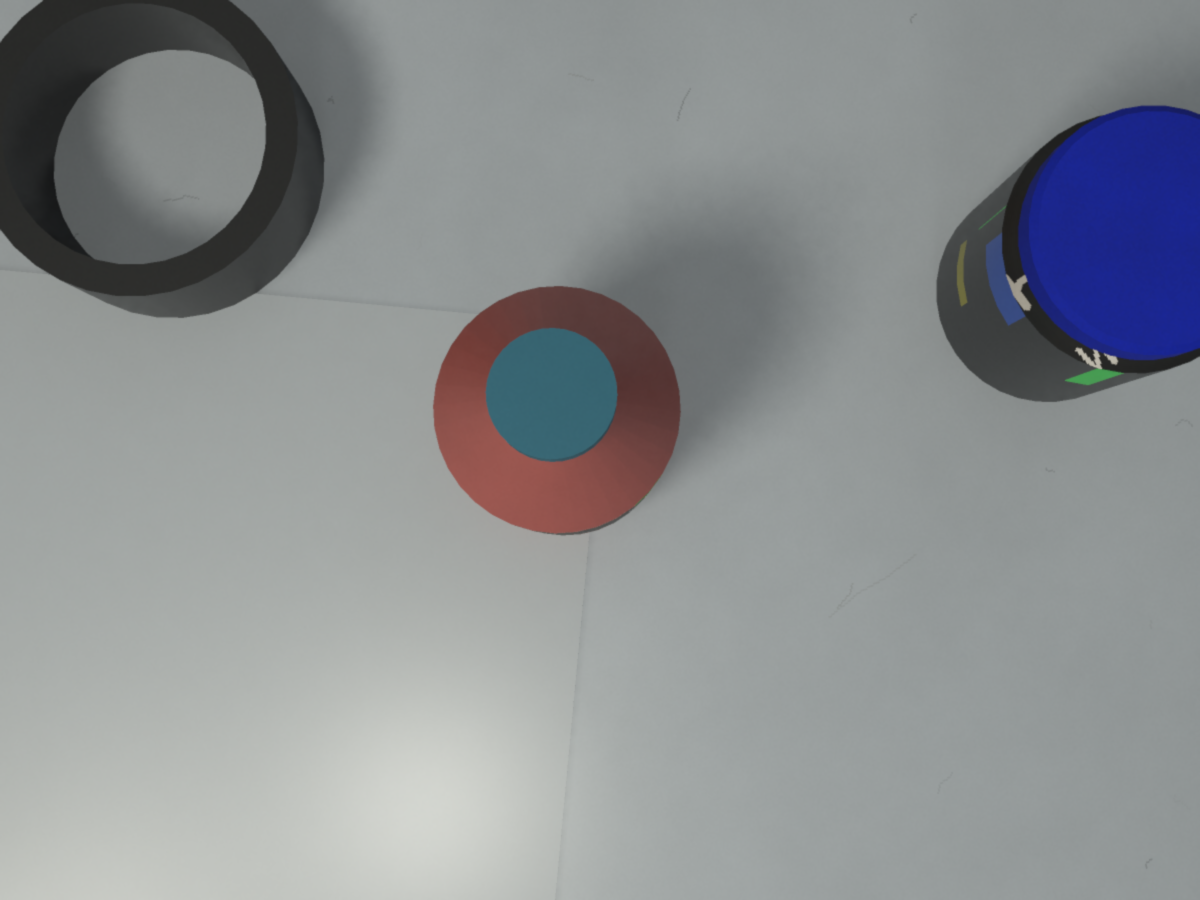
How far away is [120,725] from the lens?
0.546 metres

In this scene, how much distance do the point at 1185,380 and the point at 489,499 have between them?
24.0 cm

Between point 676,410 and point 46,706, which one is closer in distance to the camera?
point 676,410

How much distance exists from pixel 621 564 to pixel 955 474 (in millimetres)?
108

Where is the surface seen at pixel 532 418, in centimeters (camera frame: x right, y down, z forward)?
(-1.5, -0.7, 40.2)

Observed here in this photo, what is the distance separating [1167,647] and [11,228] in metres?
0.369

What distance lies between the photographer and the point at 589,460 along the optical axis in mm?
423

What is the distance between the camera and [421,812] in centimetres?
54.4

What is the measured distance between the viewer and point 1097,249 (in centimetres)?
43.7

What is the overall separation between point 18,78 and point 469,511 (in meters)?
0.184

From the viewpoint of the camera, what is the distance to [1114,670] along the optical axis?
547 mm

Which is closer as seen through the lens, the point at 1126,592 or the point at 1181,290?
the point at 1181,290

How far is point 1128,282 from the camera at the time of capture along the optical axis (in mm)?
437

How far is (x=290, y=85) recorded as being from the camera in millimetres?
508

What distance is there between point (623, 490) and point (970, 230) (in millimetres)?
142

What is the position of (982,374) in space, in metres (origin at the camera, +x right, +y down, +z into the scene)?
(0.117, -0.023, 0.539)

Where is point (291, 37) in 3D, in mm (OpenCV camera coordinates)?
(-98, -131, 559)

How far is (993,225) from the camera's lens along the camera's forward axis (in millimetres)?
470

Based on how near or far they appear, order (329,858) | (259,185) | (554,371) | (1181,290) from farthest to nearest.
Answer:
(329,858) > (259,185) > (1181,290) > (554,371)

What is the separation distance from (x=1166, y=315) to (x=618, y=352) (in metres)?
0.136

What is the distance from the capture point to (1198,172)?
1.437 ft

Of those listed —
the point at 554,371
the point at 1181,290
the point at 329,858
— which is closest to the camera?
the point at 554,371
